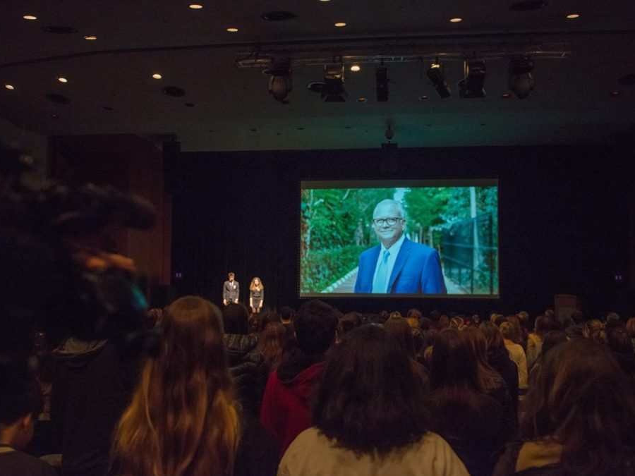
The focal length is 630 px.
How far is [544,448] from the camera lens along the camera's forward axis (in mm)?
1584

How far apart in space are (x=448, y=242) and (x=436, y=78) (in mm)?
6177

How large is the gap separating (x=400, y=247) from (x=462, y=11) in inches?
278

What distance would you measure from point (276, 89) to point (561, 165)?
8.49 m

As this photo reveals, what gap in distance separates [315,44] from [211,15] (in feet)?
5.01

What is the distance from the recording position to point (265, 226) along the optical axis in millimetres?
15051

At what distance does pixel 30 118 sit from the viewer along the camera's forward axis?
1132 cm

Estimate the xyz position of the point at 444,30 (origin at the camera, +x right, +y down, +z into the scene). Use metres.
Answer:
(1.56, -2.55, 7.81)

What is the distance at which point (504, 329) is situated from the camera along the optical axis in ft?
17.3

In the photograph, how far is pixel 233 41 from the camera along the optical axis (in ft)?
26.6

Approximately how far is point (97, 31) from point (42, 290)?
778cm

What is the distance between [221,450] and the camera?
1576 mm

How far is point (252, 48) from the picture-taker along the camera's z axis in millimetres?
8284

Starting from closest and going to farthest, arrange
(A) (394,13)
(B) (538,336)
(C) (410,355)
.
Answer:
(C) (410,355), (B) (538,336), (A) (394,13)

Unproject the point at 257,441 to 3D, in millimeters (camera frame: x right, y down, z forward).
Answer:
(-156, 527, 1640)

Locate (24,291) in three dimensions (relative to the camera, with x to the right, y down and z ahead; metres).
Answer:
(-0.32, 0.06, 0.68)

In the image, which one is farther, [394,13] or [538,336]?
[394,13]

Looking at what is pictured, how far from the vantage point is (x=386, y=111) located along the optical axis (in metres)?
10.8

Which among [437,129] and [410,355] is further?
[437,129]

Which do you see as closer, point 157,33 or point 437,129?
point 157,33

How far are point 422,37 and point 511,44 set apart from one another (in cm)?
113

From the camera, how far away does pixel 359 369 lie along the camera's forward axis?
154cm

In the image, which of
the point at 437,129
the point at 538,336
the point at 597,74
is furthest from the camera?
the point at 437,129
